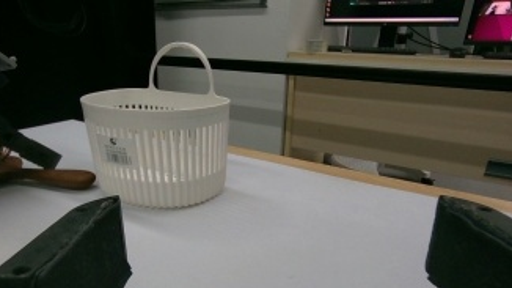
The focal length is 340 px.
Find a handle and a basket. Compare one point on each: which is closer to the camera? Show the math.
Handle: pixel (178, 44), depth ≈ 36.6 cm
Basket: pixel (157, 129), depth ≈ 30.7 cm
Depths: 30.7 < 36.6
Closer: basket
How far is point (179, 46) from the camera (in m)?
0.367
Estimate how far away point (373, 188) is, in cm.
41.0
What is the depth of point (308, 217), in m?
0.334
